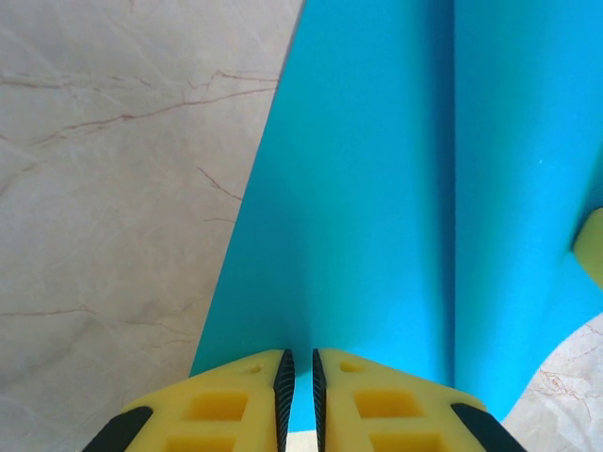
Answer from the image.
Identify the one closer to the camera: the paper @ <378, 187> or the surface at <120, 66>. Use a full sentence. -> Between the paper @ <378, 187> and the surface at <120, 66>, the one more in the foreground is the surface at <120, 66>.
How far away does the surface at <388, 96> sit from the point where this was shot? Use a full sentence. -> The z-distance from the camera to the surface at <388, 96> is 77 millimetres.
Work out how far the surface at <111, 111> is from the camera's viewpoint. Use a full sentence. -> In this image, the depth of the surface at <111, 111> is roughly 59 millimetres.
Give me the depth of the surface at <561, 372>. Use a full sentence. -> Measured from the camera, the surface at <561, 372> is 167 millimetres away.
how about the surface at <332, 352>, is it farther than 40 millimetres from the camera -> Yes.
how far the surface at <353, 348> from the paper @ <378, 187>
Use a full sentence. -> The paper @ <378, 187> lies at a distance from the surface at <353, 348> of about 43 millimetres.
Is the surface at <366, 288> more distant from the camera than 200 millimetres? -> No.
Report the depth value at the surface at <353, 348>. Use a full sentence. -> Judging by eye, the surface at <353, 348> is 97 millimetres from the camera.
